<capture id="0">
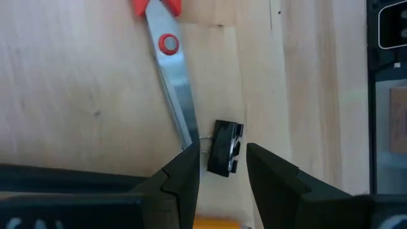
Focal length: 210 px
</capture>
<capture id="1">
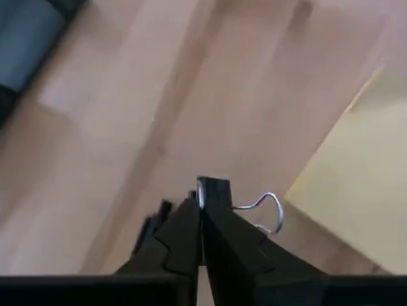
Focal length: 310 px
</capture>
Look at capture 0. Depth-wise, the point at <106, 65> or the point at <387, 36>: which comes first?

point at <106, 65>

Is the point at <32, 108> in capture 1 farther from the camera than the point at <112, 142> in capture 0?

yep

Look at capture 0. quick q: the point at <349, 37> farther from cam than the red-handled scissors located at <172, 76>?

yep

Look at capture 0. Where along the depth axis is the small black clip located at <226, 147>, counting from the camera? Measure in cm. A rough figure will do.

12

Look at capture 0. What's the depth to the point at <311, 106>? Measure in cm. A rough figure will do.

18

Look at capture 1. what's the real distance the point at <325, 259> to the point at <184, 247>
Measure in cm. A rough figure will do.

11

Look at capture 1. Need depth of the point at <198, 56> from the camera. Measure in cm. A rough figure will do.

18

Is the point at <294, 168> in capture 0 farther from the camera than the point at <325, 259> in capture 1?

nope

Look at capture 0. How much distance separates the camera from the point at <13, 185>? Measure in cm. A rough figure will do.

8

